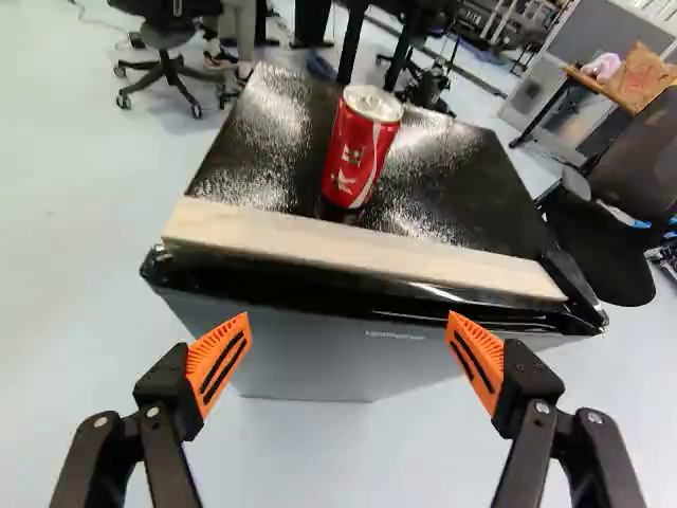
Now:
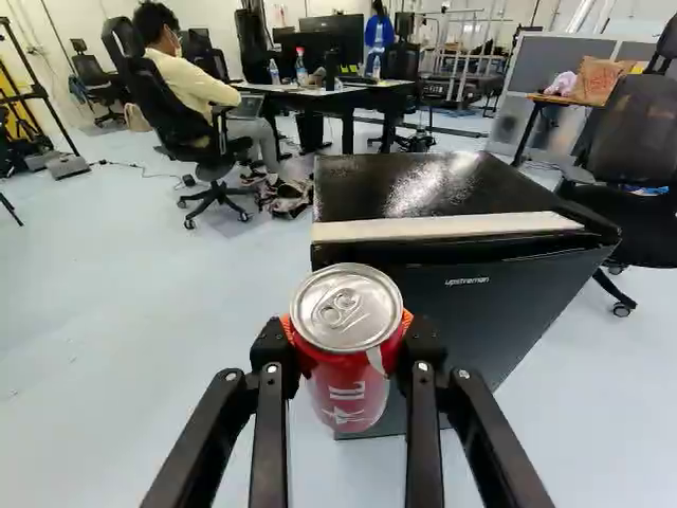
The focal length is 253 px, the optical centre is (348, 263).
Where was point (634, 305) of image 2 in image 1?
hidden
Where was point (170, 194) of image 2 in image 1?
[109, 53]
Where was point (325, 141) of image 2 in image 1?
[326, 38]
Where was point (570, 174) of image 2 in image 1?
[569, 179]
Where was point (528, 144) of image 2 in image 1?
[541, 123]
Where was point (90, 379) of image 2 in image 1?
out of view
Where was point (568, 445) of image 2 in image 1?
[457, 435]
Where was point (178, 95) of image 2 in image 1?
out of view
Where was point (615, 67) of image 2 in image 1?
[661, 68]
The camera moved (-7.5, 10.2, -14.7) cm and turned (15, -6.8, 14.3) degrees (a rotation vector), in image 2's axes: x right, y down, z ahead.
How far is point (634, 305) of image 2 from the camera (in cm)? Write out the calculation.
Same point in image 1: hidden, so can't triangulate
Estimated depth: about 120.9 cm
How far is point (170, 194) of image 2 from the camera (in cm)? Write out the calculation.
Same point in image 1: (109, 53)
Lens distortion: too large to triangulate
Estimated depth: about 238.5 cm
